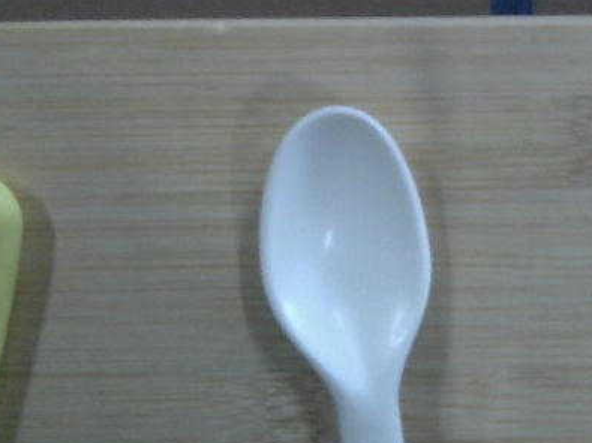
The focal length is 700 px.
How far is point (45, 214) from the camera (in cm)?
14.3
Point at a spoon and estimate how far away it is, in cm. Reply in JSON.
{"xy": [346, 253], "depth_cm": 13.9}
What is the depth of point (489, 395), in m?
0.148
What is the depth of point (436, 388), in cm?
14.8
